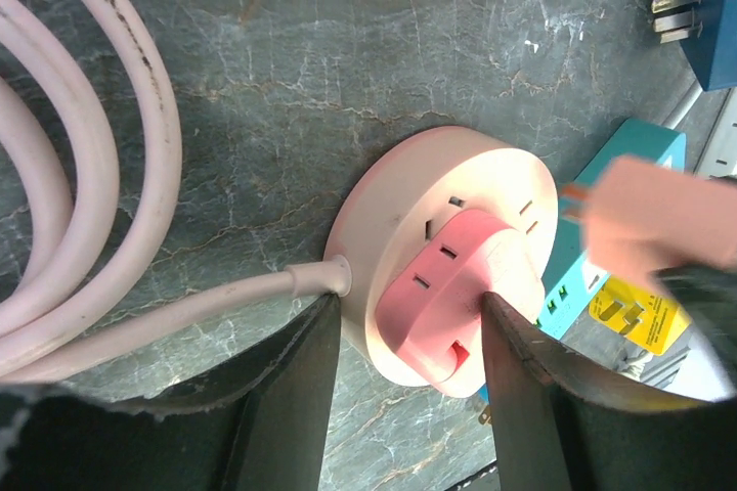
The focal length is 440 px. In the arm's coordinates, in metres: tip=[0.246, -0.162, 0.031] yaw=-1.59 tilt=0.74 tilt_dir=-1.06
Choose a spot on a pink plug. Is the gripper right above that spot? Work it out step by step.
Pink plug: at (471, 261)
Going straight down, the gripper lands at: (407, 302)
Offset right in the picture ≈ 0.013 m
Offset up in the picture ≈ 0.020 m
Picture right, in the arm's axes = (cos(yaw), sin(yaw)) = (cos(-1.59), sin(-1.59)) = (-0.019, -1.000)
Picture up, in the arm's axes = (-sin(yaw), cos(yaw)) = (1.000, -0.019)
Move = offset right * picture right + offset up * picture up = 0.013 * (-0.019, -1.000) + 0.020 * (1.000, -0.019) = (0.020, -0.013) m
Goal = tip + move = (0.246, -0.162) + (0.020, -0.013) = (0.266, -0.175) m
Distance to move = sqrt(0.020^2 + (-0.013)^2) = 0.024 m
Lined up (within 0.02 m)? 0.024 >= 0.02, so no
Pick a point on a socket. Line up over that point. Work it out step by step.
Socket: at (452, 171)
Going straight down, the gripper lands at: (407, 302)
Offset right in the picture ≈ 0.017 m
Offset up in the picture ≈ 0.043 m
Picture right, in the arm's axes = (cos(yaw), sin(yaw)) = (cos(-1.59), sin(-1.59)) = (-0.019, -1.000)
Picture up, in the arm's axes = (-sin(yaw), cos(yaw)) = (1.000, -0.019)
Move = offset right * picture right + offset up * picture up = 0.017 * (-0.019, -1.000) + 0.043 * (1.000, -0.019) = (0.043, -0.018) m
Goal = tip + move = (0.246, -0.162) + (0.043, -0.018) = (0.289, -0.180) m
Distance to move = sqrt(0.043^2 + (-0.018)^2) = 0.047 m
Lined up before moving (within 0.02 m)? 0.047 >= 0.02, so no
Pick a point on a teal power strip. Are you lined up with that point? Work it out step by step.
Teal power strip: at (573, 278)
Going straight down, the gripper lands at: (407, 302)
Offset right in the picture ≈ 0.108 m
Offset up in the picture ≈ -0.037 m, ignoring height (the point only appears above the landing spot because of the viewpoint)
Picture right, in the arm's axes = (cos(yaw), sin(yaw)) = (cos(-1.59), sin(-1.59)) = (-0.019, -1.000)
Picture up, in the arm's axes = (-sin(yaw), cos(yaw)) = (1.000, -0.019)
Move = offset right * picture right + offset up * picture up = 0.108 * (-0.019, -1.000) + (-0.037) * (1.000, -0.019) = (-0.039, -0.107) m
Goal = tip + move = (0.246, -0.162) + (-0.039, -0.107) = (0.207, -0.269) m
Distance to move = sqrt((-0.039)^2 + (-0.107)^2) = 0.114 m
Lined up (within 0.02 m)? 0.114 >= 0.02, so no
